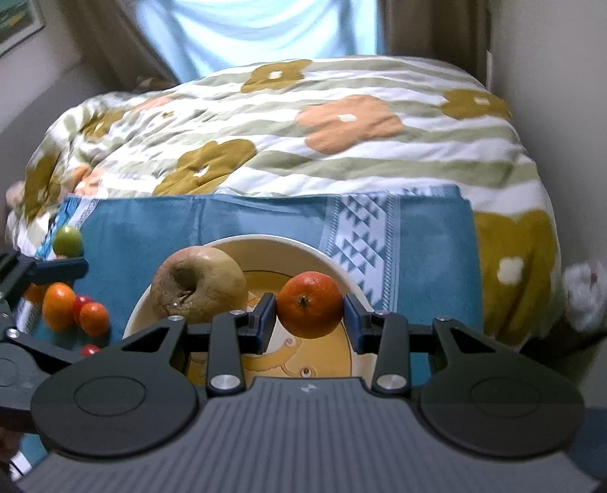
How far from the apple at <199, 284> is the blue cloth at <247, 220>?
12.8 cm
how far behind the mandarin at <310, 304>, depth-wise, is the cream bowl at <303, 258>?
9.1 cm
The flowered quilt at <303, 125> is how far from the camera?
72.7 cm
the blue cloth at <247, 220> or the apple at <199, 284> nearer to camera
The apple
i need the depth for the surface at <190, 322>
16.8 cm
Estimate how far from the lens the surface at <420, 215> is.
25.3 cm
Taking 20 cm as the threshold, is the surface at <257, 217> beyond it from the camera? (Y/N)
Y
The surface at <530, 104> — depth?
65.9 cm
